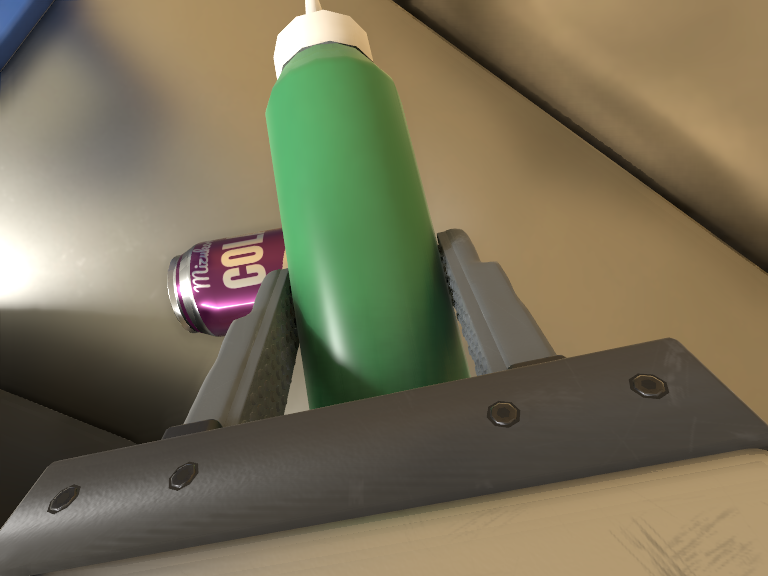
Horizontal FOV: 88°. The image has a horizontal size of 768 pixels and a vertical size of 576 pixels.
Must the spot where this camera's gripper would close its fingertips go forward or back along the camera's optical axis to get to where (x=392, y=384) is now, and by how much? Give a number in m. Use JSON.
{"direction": "back", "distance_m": 0.043}

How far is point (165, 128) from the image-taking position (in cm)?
30.5

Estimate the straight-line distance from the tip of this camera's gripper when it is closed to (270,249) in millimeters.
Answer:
115

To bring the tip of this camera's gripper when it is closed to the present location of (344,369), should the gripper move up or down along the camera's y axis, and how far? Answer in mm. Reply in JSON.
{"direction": "down", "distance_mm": 30}

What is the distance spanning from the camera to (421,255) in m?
0.13

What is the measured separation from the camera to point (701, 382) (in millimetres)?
55

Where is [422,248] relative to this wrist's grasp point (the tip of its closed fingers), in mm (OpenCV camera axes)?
(18, -7, -25)

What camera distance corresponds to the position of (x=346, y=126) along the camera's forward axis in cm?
13.1

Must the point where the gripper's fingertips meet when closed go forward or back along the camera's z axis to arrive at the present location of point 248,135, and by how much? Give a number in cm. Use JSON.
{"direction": "forward", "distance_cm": 15.5}

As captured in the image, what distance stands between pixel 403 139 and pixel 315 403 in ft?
0.32

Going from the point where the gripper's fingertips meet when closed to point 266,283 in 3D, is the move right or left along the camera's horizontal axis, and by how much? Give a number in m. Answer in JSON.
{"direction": "left", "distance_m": 0.036}

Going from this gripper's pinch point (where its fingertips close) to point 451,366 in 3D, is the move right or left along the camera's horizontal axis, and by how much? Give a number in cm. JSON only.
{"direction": "right", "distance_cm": 2.6}

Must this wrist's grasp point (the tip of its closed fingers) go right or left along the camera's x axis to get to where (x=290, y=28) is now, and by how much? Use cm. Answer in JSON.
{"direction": "left", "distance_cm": 3.0}

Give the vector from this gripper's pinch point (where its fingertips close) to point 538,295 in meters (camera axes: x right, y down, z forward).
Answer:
(0.130, 0.012, 0.165)

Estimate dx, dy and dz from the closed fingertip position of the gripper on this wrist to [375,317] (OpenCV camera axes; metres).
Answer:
(0.004, 0.015, -0.038)

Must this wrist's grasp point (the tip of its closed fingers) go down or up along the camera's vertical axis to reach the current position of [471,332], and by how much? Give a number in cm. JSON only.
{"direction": "down", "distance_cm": 1.7}

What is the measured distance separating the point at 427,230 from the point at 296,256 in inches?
1.77

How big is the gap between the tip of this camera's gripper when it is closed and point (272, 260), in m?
0.11

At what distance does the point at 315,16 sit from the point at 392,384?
0.461ft

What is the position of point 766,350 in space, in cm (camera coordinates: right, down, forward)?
(31.6, 5.2, 32.6)
